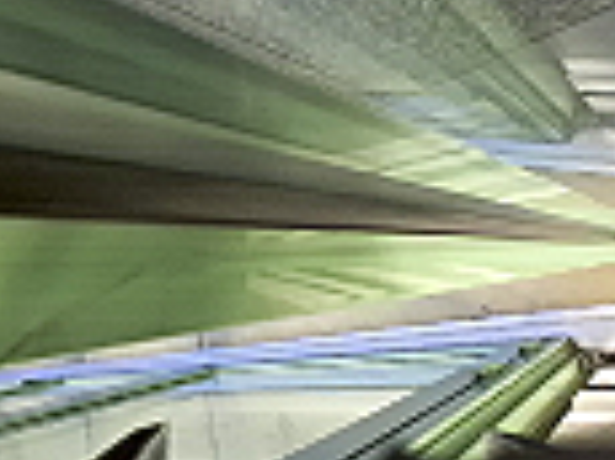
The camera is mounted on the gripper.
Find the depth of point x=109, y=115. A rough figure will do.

About 7 inches.

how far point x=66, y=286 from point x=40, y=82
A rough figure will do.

About 3 inches.

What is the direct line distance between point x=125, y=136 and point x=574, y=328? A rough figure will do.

About 38 inches.

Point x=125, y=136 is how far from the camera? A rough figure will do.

About 7 inches.

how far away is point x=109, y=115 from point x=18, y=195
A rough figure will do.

About 2 inches.

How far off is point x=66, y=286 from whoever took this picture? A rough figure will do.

About 6 inches.

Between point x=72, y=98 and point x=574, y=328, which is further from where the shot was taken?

Point x=574, y=328.

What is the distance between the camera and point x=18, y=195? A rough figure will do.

About 5 inches.

